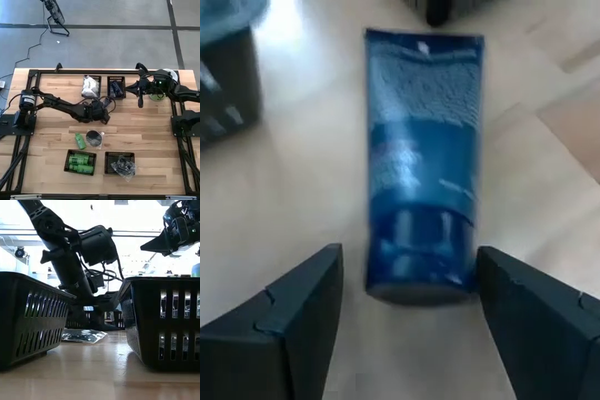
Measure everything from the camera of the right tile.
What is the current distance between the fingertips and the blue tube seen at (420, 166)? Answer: 0.032 meters away.
